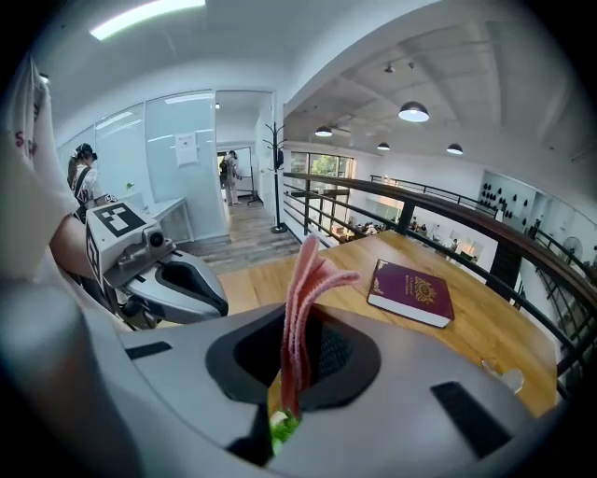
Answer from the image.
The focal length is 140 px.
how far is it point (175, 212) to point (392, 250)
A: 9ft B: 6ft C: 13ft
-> A
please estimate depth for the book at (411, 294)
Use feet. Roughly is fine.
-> 1ft
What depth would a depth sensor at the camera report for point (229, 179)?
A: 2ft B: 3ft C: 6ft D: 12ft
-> D
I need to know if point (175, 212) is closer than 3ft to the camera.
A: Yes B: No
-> B
